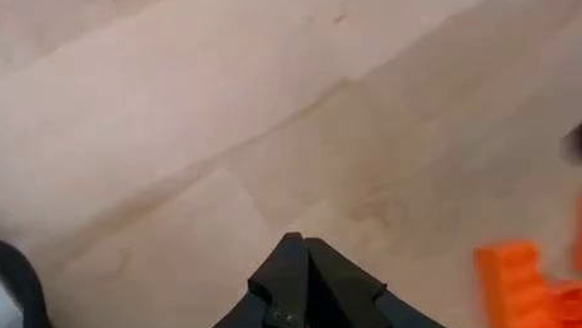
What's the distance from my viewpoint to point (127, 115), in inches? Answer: Roughly 8.4 inches
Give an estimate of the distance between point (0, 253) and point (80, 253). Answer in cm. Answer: Roughly 3.6 centimetres
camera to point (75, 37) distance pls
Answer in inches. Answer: Roughly 8.2 inches
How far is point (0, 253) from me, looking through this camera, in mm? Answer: Roughly 172 millimetres
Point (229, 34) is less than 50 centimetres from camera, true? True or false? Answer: True
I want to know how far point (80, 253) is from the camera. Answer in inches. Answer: Roughly 7.9 inches
